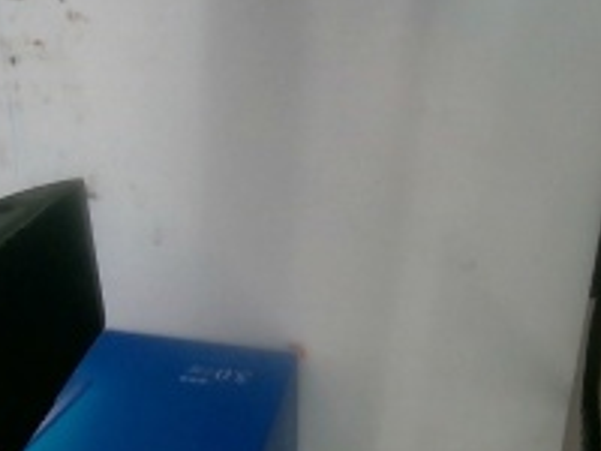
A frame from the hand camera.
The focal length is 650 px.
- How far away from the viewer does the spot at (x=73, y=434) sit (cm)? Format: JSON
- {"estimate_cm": 29.3}
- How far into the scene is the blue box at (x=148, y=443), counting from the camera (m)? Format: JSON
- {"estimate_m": 0.291}
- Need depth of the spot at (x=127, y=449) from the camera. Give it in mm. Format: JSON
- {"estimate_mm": 288}
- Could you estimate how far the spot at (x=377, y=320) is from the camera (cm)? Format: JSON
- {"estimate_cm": 34.3}
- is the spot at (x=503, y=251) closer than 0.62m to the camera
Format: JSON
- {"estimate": true}
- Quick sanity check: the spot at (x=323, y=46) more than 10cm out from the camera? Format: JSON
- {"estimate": true}
